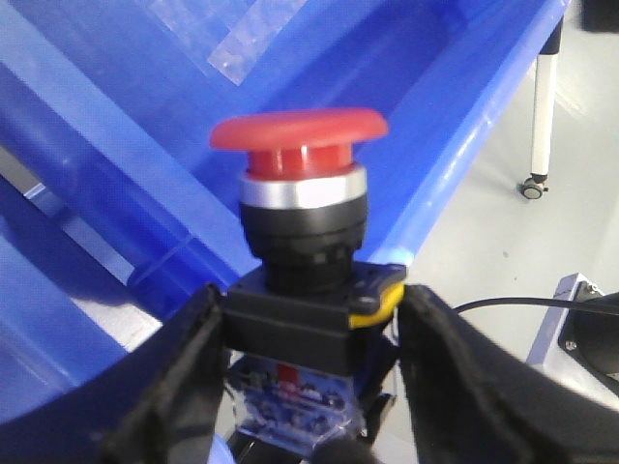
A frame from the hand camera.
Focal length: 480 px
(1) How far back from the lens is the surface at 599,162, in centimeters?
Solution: Its depth is about 164.7 centimeters.
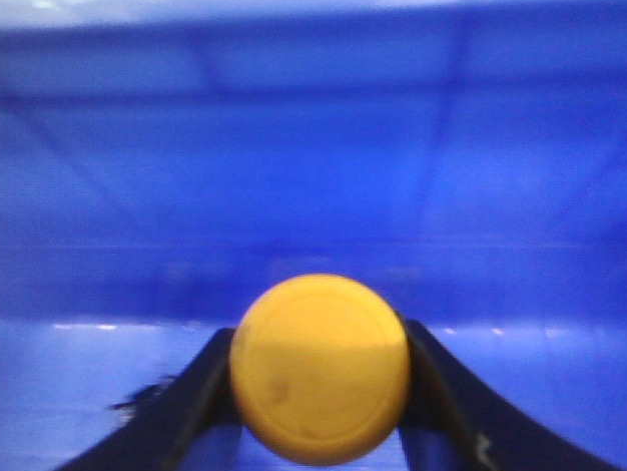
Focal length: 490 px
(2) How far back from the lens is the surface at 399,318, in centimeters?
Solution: Its depth is about 11.2 centimeters.
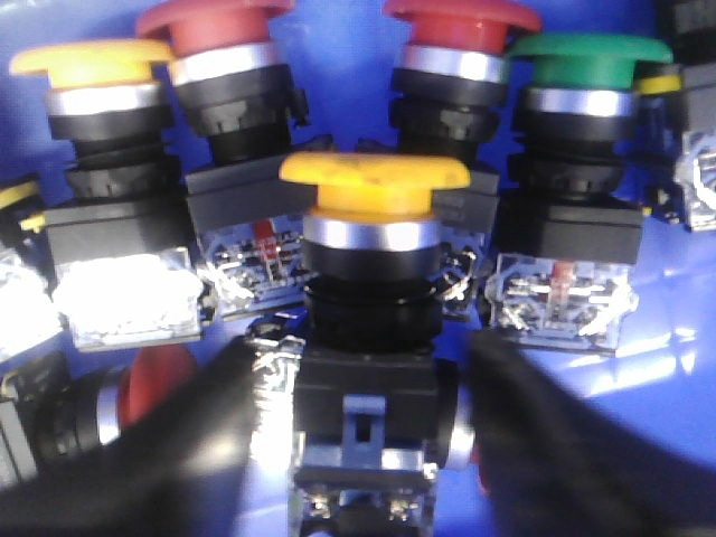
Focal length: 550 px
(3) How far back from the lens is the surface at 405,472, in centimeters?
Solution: Its depth is about 10.9 centimeters.
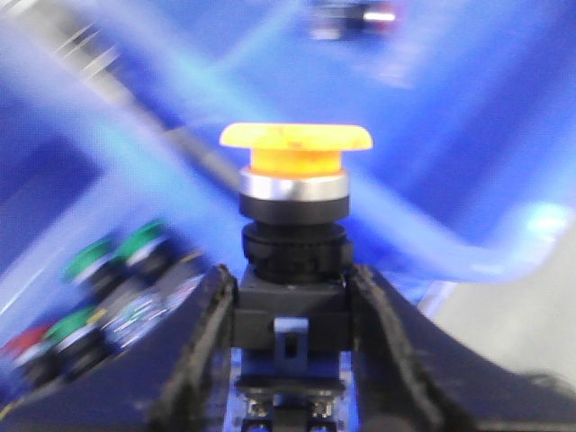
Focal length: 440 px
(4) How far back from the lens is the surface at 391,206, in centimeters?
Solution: Its depth is about 19.6 centimeters.
